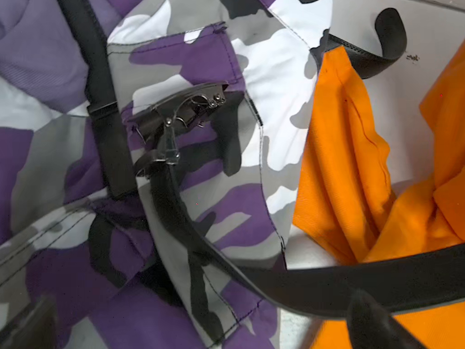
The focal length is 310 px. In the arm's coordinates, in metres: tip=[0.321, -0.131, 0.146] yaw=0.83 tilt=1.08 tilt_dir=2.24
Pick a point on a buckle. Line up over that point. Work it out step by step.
Buckle: pixel (181, 112)
Spot straight below the gripper: (141, 329)
Gap right in the image ≈ 0.006 m
Gap up in the image ≈ 0.118 m
Image right, in the arm's axes = (cos(yaw), sin(yaw)) = (cos(0.83), sin(0.83)) = (0.675, 0.738)
Image up, in the arm's axes = (-sin(yaw), cos(yaw)) = (-0.738, 0.675)
Move = gap right · image right + gap up · image up = 0.006 · (0.675, 0.738) + 0.118 · (-0.738, 0.675) = (-0.083, 0.084) m
New position = tip + move = (0.321, -0.131) + (-0.083, 0.084) = (0.238, -0.047) m
Distance to move = √((-0.083)² + 0.084²) = 0.118 m
Lined up before moving (within 0.02 m)? 0.118 ≥ 0.02, so no
